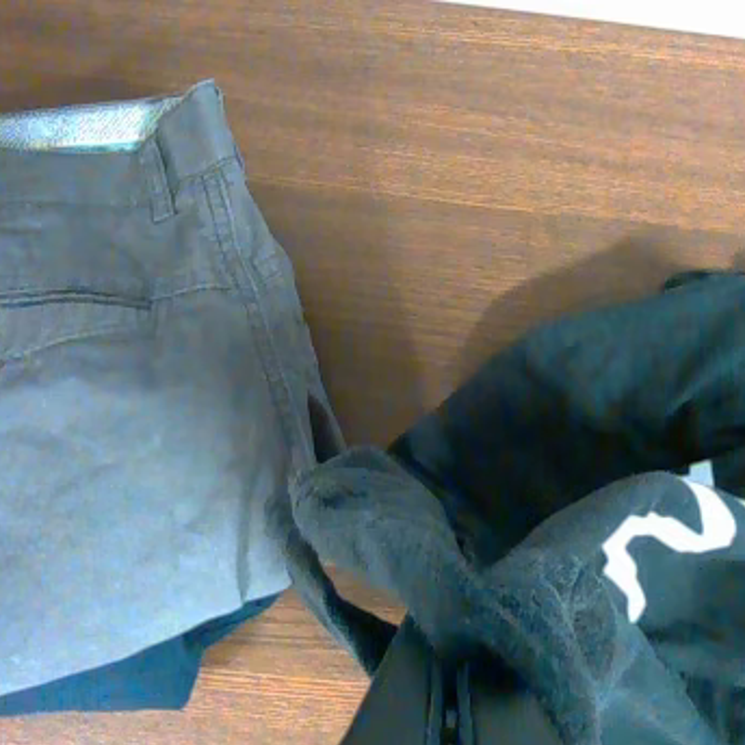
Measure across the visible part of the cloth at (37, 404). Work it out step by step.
True span ≈ 27.9 cm
Edges: (21, 113), (53, 679)
Span in the image = sqrt((53 - 21)^2 + (679 - 113)^2) = 567 px
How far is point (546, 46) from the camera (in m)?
0.466
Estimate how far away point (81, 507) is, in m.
0.292
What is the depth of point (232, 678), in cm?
36.6
